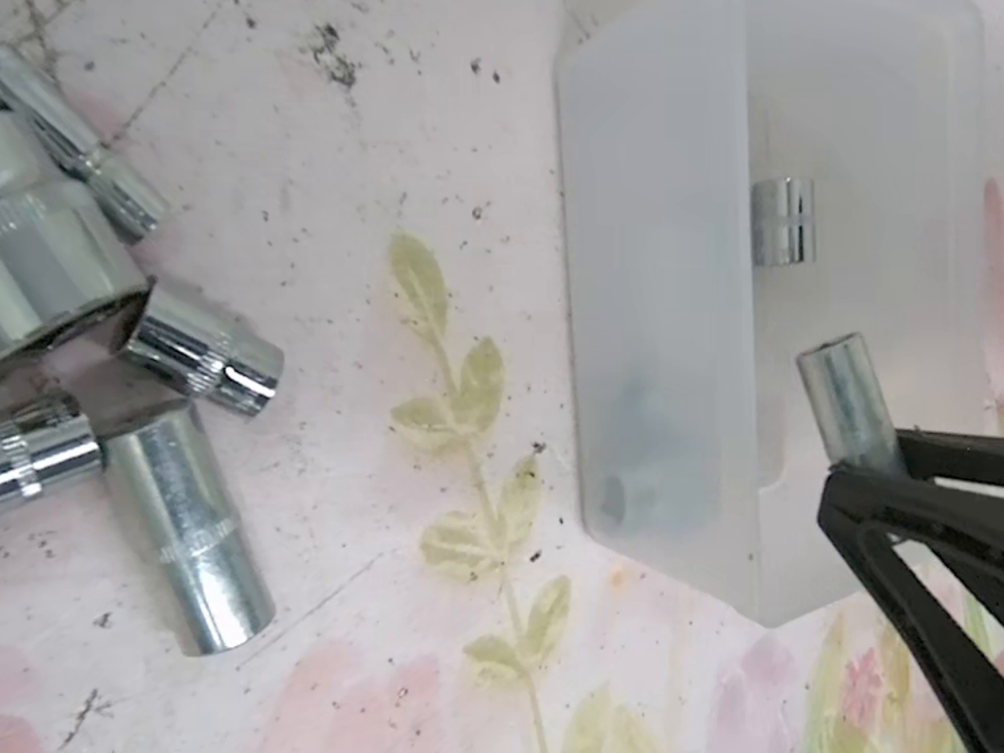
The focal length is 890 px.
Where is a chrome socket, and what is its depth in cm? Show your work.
Location: (166, 477)
Endpoints: (137, 419), (239, 645)
Size in the image = √((239 − 137)² + (645 − 419)²) = 248 px
Actual size ≈ 4.6 cm
Depth = focal length × actual size / size in the image = 890 × 4.6 / 248 = 16.5 cm
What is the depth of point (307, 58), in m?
0.200
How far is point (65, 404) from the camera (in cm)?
16.2
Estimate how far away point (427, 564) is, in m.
0.229
